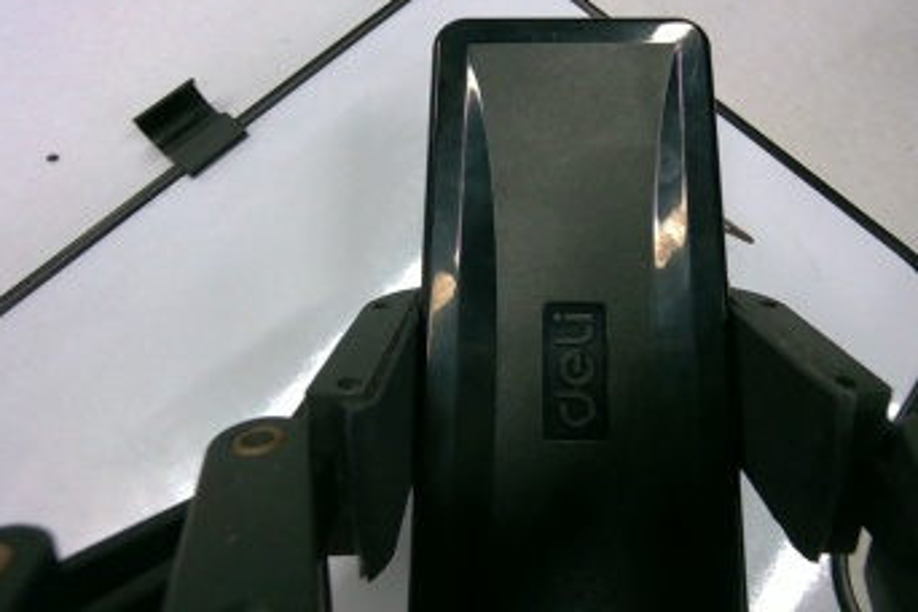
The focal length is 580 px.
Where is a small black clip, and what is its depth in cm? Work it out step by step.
Pixel: (194, 132)
Edge pixels: (162, 99), (219, 156)
Size in pixels = sqrt((219 - 162)^2 + (156 - 99)^2) = 81 px
Real size ≈ 1.8 cm
Distance from the camera = focal length * real size / size in pixels = 580 * 1.8 / 81 = 12.9 cm
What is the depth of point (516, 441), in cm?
7.8
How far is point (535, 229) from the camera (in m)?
0.084
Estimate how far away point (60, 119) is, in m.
0.136
